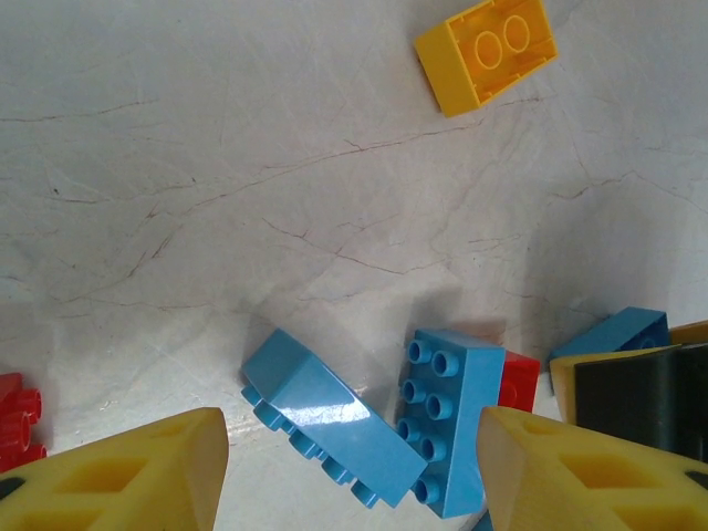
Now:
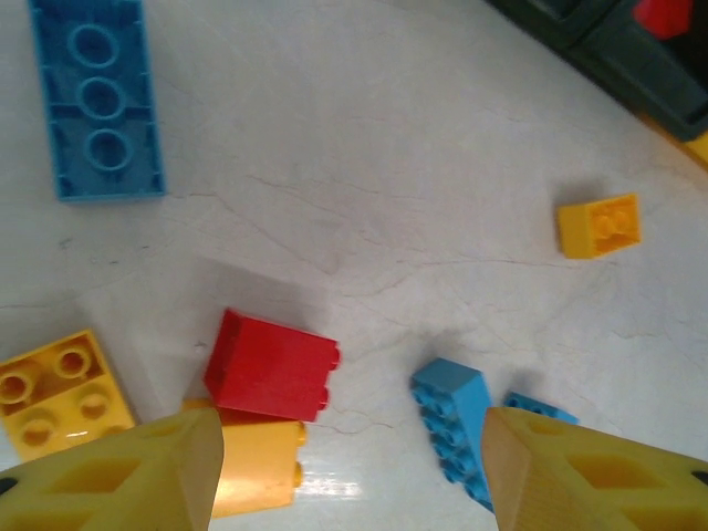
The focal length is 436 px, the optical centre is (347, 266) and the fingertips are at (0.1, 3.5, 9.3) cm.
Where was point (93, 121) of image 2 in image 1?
out of view
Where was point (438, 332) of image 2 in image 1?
[264, 294]
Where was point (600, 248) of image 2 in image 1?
[487, 87]
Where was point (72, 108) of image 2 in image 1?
out of view
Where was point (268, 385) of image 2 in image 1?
out of view
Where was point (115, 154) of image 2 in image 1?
out of view
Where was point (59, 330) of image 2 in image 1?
out of view
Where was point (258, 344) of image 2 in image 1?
out of view
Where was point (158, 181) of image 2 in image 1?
out of view
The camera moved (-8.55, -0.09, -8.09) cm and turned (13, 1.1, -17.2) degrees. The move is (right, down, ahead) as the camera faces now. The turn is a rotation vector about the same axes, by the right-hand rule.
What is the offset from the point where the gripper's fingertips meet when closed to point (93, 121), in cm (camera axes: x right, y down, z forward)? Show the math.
Match in image 1: out of view, so can't triangulate
Depth ≈ 13.5 cm
Right of the camera ≈ -8.0 cm
Down from the camera ≈ -4.6 cm
From the fingertips = (right, down, depth) - fingertips = (-8.0, -4.6, 13.5) - (0.1, 3.5, 9.3) = (-8.1, -8.1, 4.2) cm
Between the fingers? no
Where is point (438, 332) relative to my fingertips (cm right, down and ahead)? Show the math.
Match in image 1: (264, 294)
Lens distortion: small
Corrected for the turn = (264, 294) rotated by (-13, -1.1, 17.2) degrees = (232, 367)
Shift in x = 232 - 438 = -206 px
Pixels from centre = 232 - 347 = -115 px
Depth = (focal length × move right - pixels from centre × move ahead) / shift = (436 × (-8.55) - (-115) × (-8.09)) / (-206) = (-3727.8 - 930.35) / (-206) = -4658.15 / (-206) = 22.6 cm
Right of the camera = (x - centre x) × depth / focal length = (438 - 347) × 22.6 / 436 = 4.7 cm
Down from the camera = (y - centre y) × depth / focal length = (332 - 266) × 22.6 / 436 = 3.4 cm
From the fingertips = (right, down, depth) - fingertips = (4.7, 3.4, 22.6) - (0.1, 3.5, 9.3) = (4.6, -0.1, 13.3) cm
Between the fingers? no
